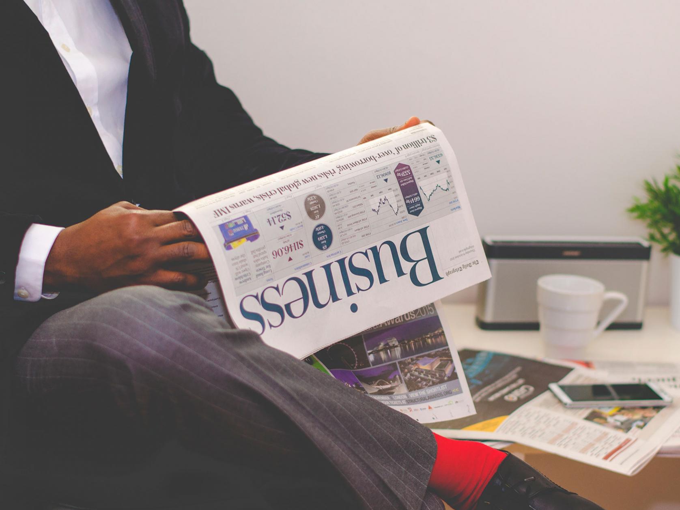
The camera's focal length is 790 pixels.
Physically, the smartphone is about 6 in in length.
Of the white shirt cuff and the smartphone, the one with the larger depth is the smartphone.
